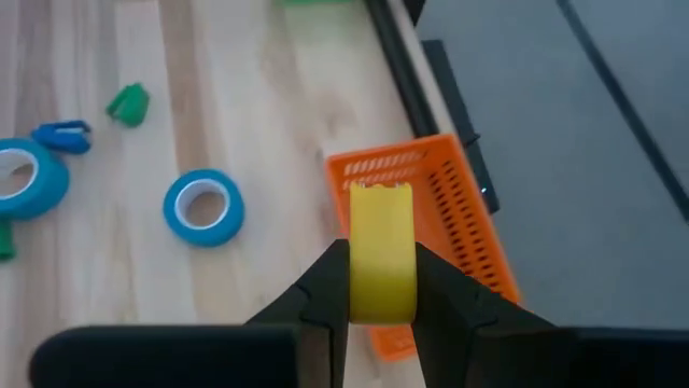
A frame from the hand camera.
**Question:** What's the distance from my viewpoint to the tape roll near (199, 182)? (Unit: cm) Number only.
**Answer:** 28.8

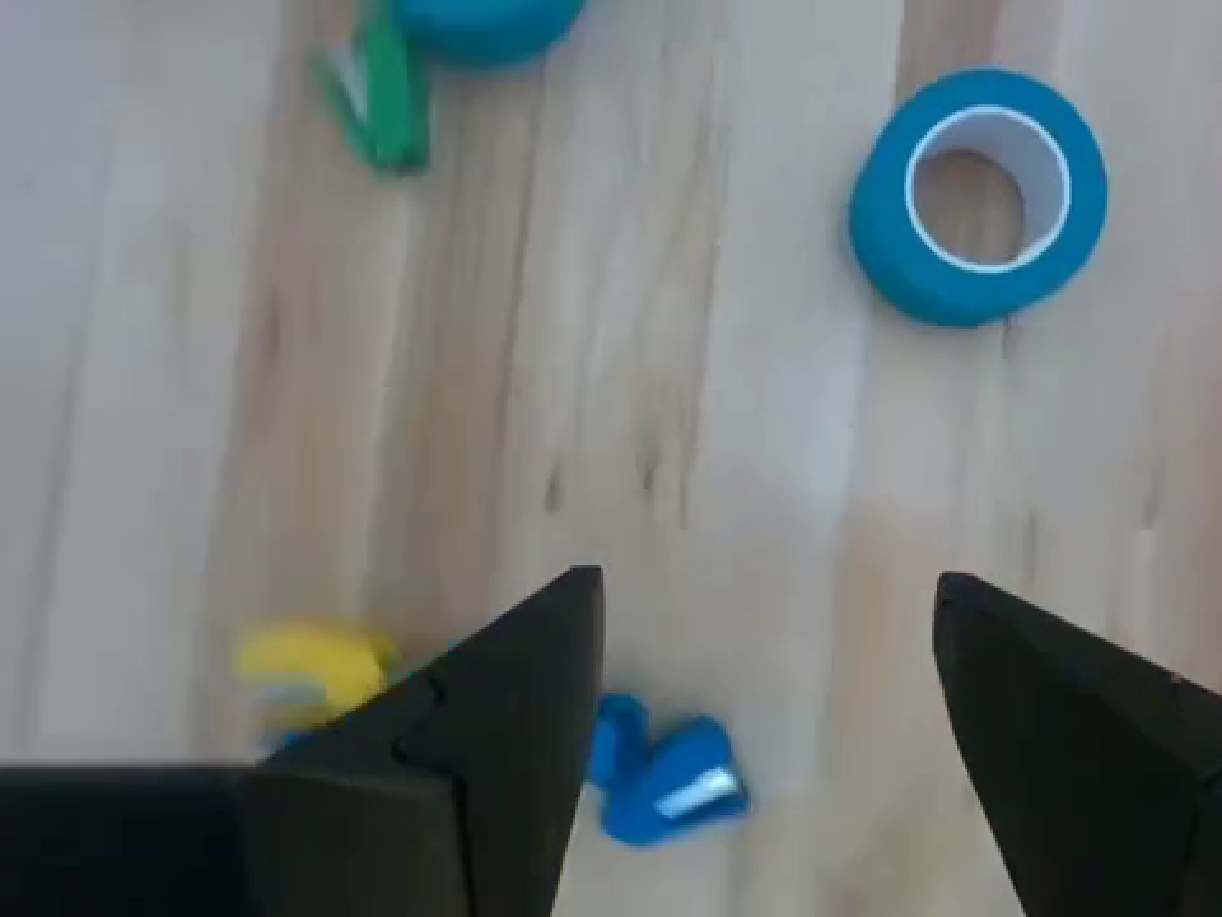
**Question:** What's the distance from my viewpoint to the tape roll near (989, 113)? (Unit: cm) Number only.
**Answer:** 20.8

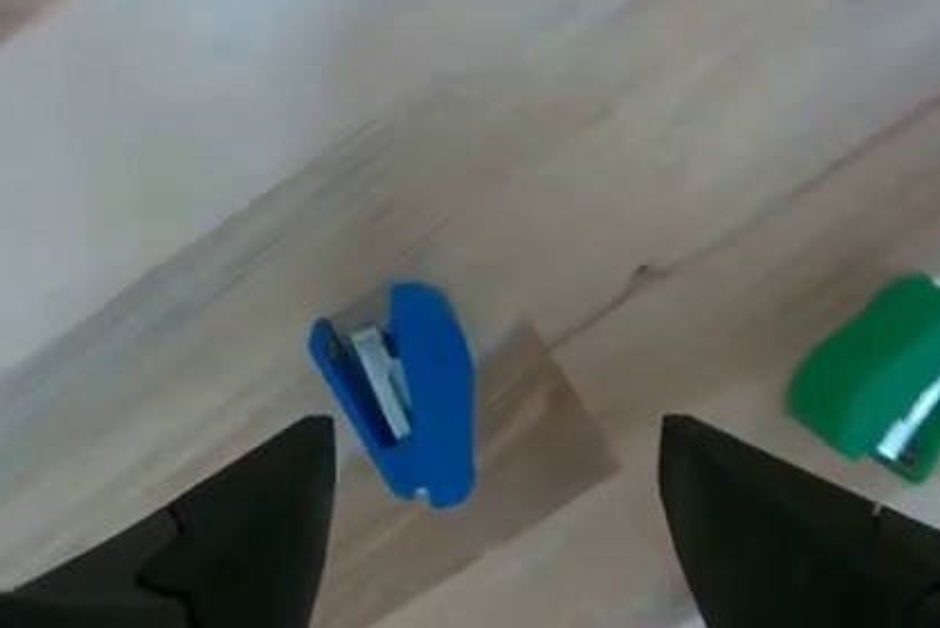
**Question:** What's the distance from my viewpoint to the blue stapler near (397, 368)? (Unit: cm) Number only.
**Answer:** 12.6

